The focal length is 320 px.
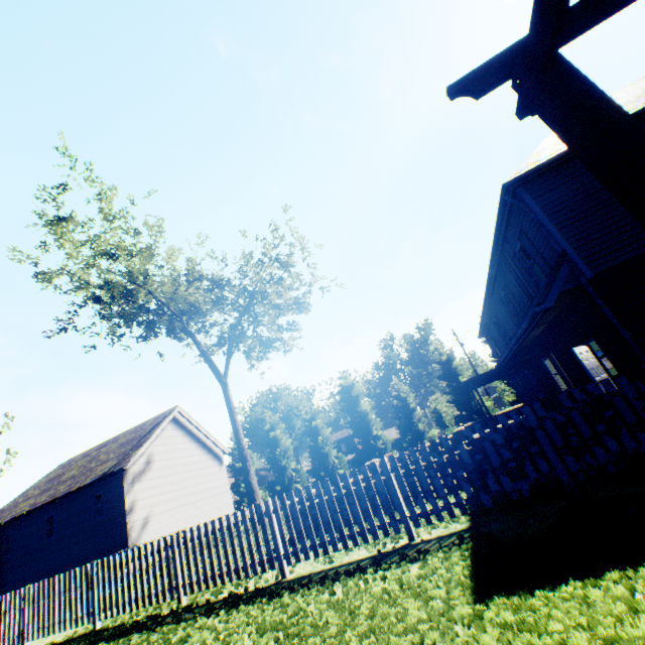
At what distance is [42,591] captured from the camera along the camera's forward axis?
855cm

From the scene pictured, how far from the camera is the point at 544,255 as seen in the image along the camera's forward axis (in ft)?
32.3

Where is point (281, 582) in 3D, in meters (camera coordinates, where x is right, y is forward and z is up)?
(-0.77, 6.06, -4.88)

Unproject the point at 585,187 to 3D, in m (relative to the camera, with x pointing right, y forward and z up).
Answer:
(7.14, 8.77, 3.66)

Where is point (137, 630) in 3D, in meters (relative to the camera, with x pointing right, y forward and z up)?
(-3.58, 6.25, -5.97)

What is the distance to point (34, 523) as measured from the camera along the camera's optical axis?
941 inches

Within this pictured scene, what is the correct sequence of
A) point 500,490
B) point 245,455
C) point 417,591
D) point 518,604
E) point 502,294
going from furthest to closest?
point 245,455 → point 502,294 → point 500,490 → point 417,591 → point 518,604

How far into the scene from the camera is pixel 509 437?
17.8 feet

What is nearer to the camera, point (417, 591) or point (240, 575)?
point (417, 591)

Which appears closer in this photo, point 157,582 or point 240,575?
point 240,575

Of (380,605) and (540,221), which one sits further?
(540,221)

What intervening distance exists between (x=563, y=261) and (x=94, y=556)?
2980 cm

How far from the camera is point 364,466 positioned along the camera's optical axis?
620cm

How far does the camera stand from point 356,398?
35.8 m

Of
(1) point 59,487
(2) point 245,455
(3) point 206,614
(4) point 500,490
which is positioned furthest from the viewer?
(1) point 59,487

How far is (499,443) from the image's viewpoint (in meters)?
5.45

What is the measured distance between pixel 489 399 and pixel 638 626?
33.5m

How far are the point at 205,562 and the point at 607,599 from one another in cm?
725

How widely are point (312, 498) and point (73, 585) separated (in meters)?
7.13

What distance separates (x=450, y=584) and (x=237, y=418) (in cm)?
1757

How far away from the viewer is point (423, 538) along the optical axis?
5488 millimetres

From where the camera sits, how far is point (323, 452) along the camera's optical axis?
35.4 metres

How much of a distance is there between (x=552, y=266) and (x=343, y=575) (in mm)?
9869
